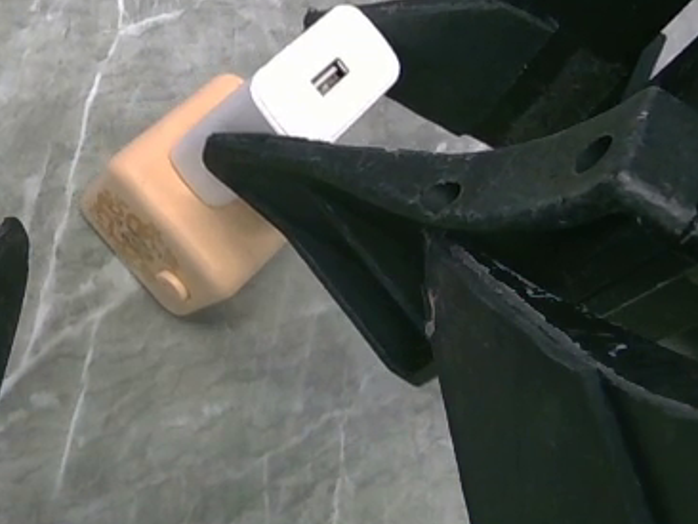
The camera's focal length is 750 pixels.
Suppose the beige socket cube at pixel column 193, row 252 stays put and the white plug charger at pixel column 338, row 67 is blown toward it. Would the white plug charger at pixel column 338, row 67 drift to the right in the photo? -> no
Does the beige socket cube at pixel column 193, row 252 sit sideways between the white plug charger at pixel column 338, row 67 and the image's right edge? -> no
